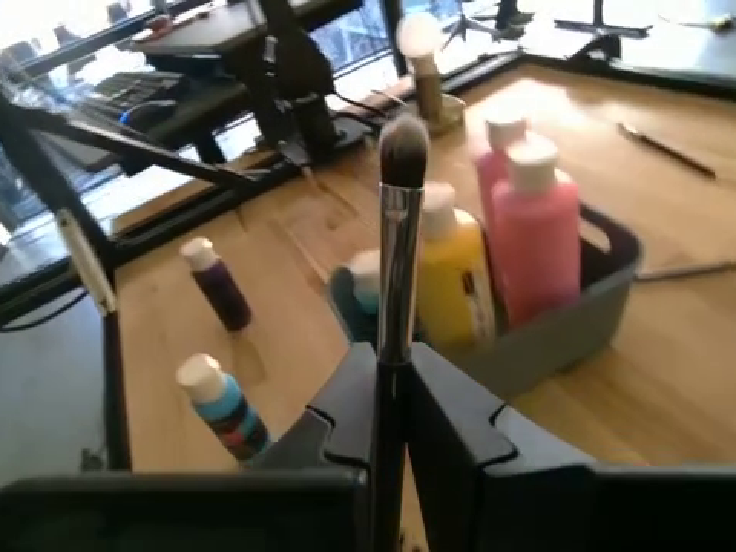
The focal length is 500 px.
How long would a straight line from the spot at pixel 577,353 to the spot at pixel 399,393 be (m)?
It comes to 0.296 m.
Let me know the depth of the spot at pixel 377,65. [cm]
Roughly 343.2 cm from the viewpoint.
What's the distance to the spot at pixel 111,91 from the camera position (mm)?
The depth is 1173 mm.
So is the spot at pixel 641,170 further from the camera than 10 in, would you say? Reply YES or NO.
YES
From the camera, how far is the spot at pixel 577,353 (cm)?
It's about 35.3 cm away.
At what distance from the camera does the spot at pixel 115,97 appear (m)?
It's 1.105 m away.
